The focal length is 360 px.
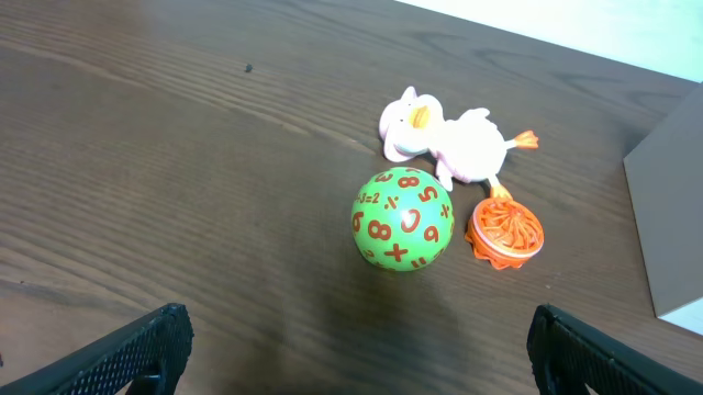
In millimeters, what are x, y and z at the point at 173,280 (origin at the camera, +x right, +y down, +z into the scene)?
(-111, 51, 218)

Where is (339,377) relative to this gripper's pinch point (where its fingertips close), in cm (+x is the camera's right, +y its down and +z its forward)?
(-0.7, 6.6, 10.2)

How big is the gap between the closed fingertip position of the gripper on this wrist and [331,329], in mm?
128

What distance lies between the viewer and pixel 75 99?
305 millimetres

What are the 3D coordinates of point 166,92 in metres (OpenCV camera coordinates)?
(-0.174, -0.098, 0.328)

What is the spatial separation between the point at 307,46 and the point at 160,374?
39.9 centimetres

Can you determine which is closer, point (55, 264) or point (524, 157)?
point (55, 264)

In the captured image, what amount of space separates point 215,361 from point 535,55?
53.4cm

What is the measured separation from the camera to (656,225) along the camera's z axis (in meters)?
0.289

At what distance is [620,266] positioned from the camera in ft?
0.911

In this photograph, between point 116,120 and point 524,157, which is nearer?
point 116,120

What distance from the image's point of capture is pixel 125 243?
22.9 cm

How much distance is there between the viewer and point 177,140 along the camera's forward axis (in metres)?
0.292

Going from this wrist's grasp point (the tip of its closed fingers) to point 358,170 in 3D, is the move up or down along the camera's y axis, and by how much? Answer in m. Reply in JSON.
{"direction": "up", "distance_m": 0.057}

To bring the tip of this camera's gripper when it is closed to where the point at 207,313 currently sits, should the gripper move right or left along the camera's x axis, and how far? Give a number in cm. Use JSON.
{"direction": "left", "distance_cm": 8.5}

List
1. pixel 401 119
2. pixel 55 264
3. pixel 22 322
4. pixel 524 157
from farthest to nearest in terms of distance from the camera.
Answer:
pixel 524 157 → pixel 401 119 → pixel 55 264 → pixel 22 322

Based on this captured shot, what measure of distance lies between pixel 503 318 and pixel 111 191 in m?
0.285

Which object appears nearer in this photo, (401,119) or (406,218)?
(406,218)

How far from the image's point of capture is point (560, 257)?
275 mm

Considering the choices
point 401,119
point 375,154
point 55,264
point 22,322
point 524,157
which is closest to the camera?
point 22,322

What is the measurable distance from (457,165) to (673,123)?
19.5 cm

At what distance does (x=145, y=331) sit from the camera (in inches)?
3.08

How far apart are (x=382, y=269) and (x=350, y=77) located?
9.15 inches

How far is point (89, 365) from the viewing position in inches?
2.50

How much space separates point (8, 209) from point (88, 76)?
15.4cm

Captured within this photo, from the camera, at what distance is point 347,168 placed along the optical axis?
30.1cm

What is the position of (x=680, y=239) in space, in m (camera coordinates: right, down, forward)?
(0.241, 0.031, 0.261)
